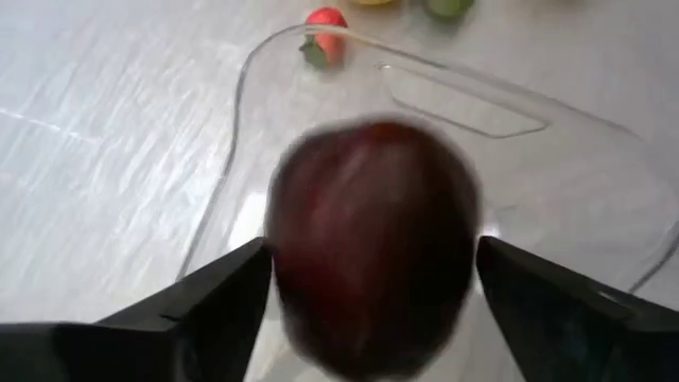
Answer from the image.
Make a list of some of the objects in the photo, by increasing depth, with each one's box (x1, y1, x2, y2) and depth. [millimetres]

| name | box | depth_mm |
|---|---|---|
| red strawberry | [300, 7, 348, 68] | 235 |
| clear plastic cutting board | [189, 25, 679, 381] | 236 |

